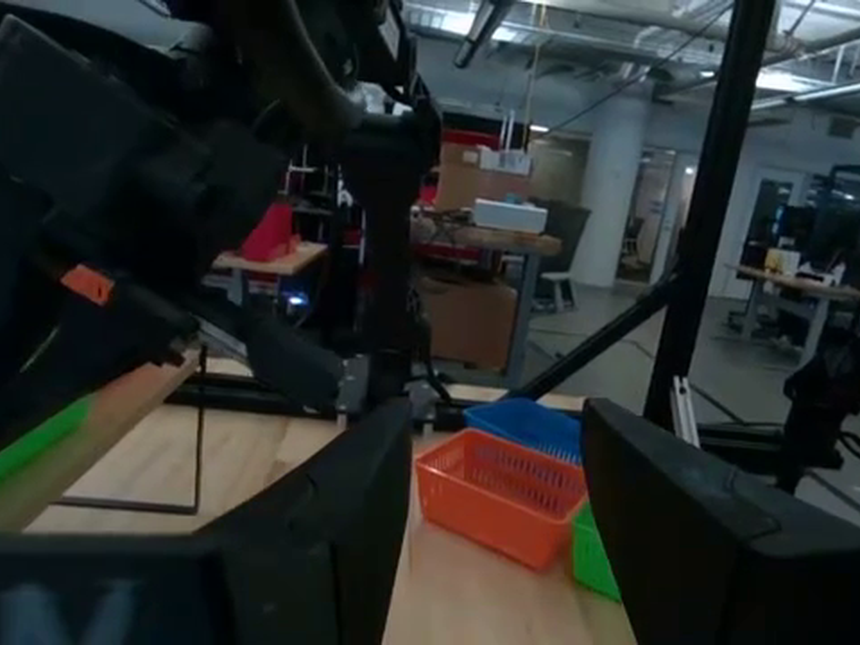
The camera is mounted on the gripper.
The correct sideways move for the gripper to avoid the green basket at (590,561) is to the left.
Compared with the orange basket at (524,513), the jaws are further to the left in the image.
